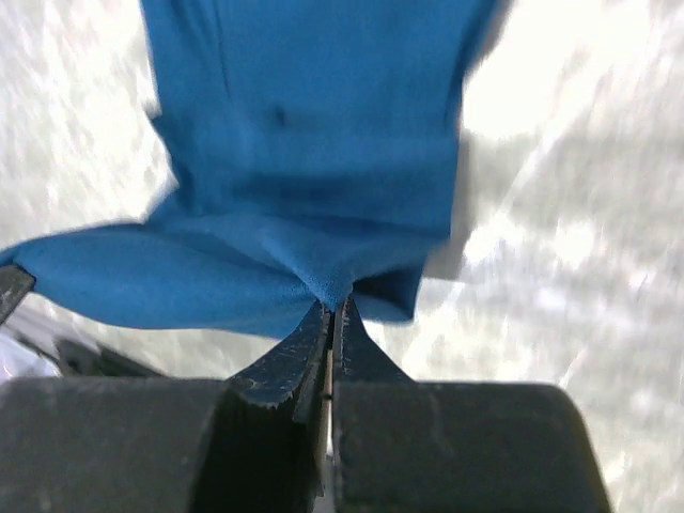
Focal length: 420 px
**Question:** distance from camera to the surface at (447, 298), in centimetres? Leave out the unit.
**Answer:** 25.7

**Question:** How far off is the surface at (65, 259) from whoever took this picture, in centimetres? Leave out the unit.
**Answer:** 21.2

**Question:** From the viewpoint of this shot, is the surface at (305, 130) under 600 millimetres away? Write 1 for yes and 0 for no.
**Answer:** 1

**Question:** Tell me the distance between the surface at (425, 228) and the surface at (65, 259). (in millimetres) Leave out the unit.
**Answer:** 193

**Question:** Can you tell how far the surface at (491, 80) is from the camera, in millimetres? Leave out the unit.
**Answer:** 212

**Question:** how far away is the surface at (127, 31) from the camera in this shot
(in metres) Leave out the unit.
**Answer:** 0.329

